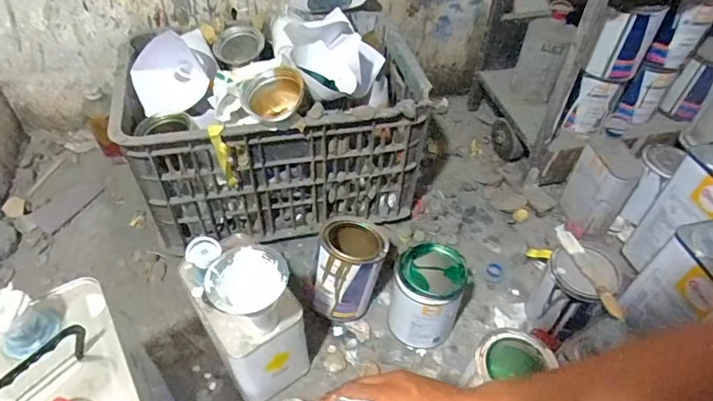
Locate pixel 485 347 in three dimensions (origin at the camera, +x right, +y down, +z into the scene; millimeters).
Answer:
(173, 197, 648)

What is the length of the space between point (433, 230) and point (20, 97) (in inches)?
35.46

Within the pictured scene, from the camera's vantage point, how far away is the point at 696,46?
91.8 centimetres

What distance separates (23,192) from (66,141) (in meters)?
0.143

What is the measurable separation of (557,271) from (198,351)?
57.0 centimetres

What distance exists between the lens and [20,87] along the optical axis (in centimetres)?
100.0

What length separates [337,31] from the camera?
817mm

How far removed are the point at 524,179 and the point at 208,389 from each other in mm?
752

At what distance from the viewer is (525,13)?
1.081 m

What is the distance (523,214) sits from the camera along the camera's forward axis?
3.276 feet

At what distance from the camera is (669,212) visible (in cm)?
80.2

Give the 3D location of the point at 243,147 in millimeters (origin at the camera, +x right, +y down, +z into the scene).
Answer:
(-170, -80, 731)

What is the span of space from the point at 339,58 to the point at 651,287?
582 millimetres

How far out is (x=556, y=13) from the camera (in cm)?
97.9

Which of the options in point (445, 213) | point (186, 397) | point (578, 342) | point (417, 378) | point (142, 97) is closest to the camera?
point (417, 378)

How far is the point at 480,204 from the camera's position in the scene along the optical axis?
102.5 centimetres

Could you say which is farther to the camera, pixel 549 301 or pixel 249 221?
pixel 249 221

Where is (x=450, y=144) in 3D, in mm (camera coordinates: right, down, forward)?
(226, -133, 1158)

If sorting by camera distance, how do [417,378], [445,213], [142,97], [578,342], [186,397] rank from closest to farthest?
1. [417,378]
2. [578,342]
3. [186,397]
4. [142,97]
5. [445,213]

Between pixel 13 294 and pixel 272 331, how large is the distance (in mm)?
280

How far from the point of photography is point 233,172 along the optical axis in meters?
0.761

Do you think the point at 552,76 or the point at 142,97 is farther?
the point at 552,76

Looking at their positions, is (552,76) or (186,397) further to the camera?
(552,76)
